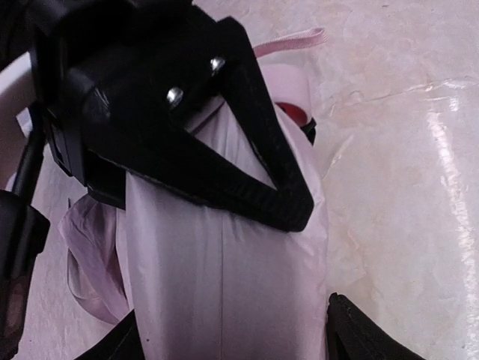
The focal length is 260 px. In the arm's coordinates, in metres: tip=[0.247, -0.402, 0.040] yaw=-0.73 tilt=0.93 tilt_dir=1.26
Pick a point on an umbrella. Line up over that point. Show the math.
Umbrella: at (224, 285)
Spot straight below the gripper: (243, 311)
Offset right in the image ≈ 0.006 m (as if seen from straight overhead; perspective puts the point's pixel left of the landing spot)
Offset up in the image ≈ 0.012 m
Image right, in the arm's axes = (cos(yaw), sin(yaw)) = (cos(-0.73), sin(-0.73)) = (0.745, -0.667)
Image up, in the arm's axes = (-sin(yaw), cos(yaw)) = (0.667, 0.745)
Move = offset right * image right + offset up * image up = 0.006 * (0.745, -0.667) + 0.012 * (0.667, 0.745) = (0.012, 0.005) m
Target = tip + move = (0.247, -0.402) + (0.012, 0.005) = (0.259, -0.397) m
Length of the move = sqrt(0.012^2 + 0.005^2) = 0.013 m
Lined up already (within 0.02 m)? 0.013 < 0.02, so yes
